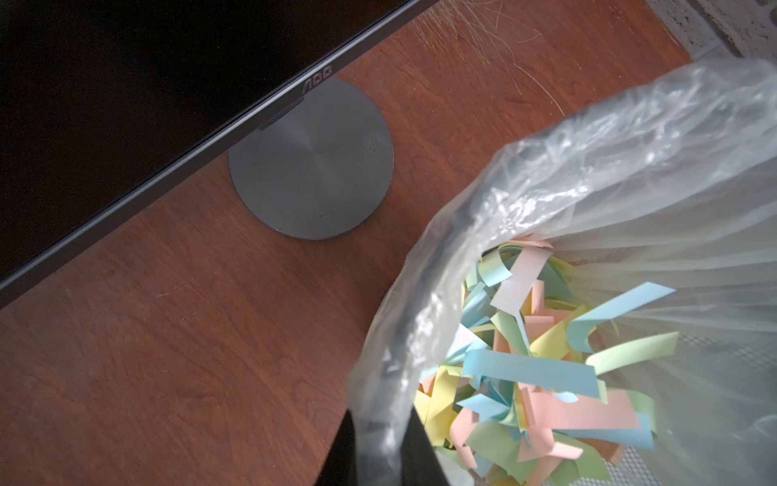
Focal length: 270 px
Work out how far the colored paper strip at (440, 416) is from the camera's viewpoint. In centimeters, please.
19.7
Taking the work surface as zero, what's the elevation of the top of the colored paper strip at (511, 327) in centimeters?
14.7
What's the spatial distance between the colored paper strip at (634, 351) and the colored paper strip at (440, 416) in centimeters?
13.1
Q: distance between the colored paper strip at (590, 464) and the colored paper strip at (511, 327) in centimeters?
11.1
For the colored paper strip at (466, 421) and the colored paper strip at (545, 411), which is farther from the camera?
colored paper strip at (466, 421)
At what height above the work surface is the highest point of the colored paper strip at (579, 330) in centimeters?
18.6
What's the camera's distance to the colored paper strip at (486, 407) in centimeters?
18.8
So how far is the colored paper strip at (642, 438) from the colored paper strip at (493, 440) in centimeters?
8.7
